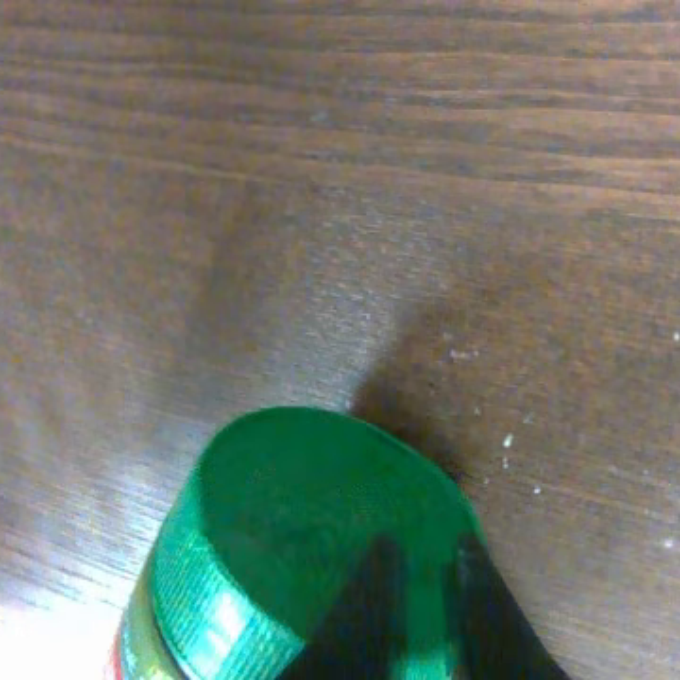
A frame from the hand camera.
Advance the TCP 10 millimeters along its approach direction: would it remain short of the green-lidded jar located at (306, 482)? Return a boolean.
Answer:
true
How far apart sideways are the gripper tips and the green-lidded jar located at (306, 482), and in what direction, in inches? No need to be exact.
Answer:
Maybe 1 inch to the left.
